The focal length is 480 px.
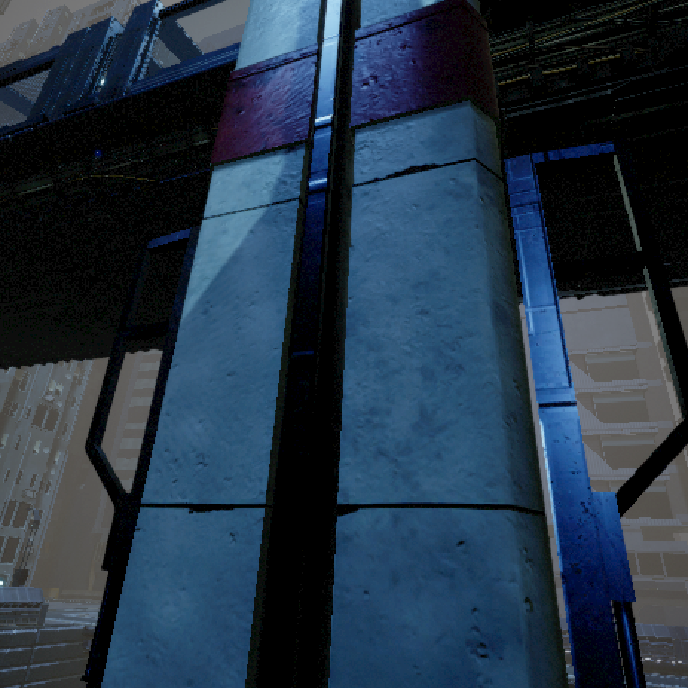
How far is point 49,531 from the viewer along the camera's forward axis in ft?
193

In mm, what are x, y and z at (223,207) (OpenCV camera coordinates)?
(-871, -976, 3443)

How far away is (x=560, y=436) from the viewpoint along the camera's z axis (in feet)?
7.65

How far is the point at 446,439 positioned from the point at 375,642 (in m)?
0.90

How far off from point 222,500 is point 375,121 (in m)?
2.62

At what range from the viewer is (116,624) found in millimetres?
2255

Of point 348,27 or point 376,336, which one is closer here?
point 376,336

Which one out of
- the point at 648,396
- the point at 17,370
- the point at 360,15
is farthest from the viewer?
the point at 648,396

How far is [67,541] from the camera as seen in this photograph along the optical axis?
5775cm

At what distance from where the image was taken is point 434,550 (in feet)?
6.51

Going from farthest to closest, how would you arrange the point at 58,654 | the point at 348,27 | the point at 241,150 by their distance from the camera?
the point at 58,654
the point at 348,27
the point at 241,150

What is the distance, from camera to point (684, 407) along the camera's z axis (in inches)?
89.6

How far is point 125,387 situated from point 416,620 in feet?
247

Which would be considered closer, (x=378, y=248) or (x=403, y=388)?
(x=403, y=388)

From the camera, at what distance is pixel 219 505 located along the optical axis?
238 centimetres

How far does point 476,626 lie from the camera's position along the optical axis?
71.6 inches

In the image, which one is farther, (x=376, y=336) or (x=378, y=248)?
(x=378, y=248)

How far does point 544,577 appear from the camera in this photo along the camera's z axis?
1957mm

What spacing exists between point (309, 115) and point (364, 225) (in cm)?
119

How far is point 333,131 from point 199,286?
1364 millimetres

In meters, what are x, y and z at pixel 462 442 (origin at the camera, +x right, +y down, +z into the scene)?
(0.54, 0.45, 2.16)

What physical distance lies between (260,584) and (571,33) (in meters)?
5.88

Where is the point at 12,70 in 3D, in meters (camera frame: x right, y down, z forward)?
(-6.49, -5.32, 9.35)
